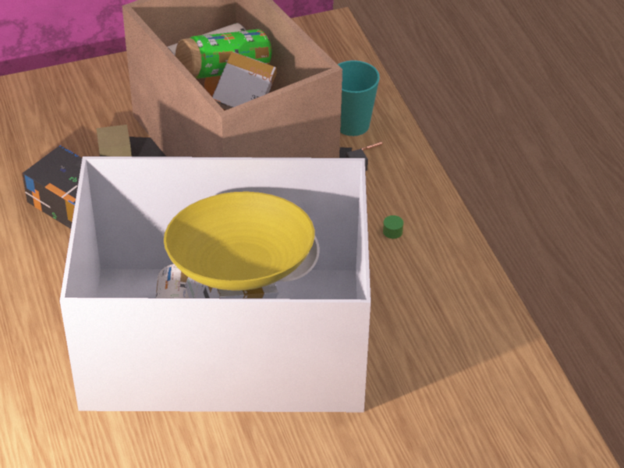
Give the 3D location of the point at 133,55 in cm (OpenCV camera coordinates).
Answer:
(-27.4, -27.4, 223.9)

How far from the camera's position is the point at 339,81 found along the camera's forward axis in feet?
6.928

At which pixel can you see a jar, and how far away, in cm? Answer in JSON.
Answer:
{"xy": [219, 49], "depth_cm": 216.7}

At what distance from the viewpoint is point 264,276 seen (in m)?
1.895

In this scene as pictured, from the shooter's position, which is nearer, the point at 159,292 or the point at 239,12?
the point at 159,292

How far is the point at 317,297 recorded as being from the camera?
6.833 ft

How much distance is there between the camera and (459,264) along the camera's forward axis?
7.008ft

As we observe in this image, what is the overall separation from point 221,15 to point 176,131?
0.743ft

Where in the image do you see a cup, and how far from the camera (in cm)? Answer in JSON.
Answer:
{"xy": [357, 96], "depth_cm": 225.6}

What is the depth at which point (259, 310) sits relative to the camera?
5.894ft

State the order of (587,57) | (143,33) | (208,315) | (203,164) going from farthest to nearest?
(587,57), (143,33), (203,164), (208,315)

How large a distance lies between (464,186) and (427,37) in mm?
565

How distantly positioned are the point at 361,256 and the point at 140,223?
330 mm

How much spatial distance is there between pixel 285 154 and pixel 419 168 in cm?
24.6

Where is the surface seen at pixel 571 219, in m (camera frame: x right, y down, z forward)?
(0.593, -0.033, 3.332)

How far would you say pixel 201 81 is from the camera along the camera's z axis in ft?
7.797

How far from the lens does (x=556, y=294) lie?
317.1 cm

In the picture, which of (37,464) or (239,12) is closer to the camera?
(37,464)

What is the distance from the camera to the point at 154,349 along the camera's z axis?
1.849 m
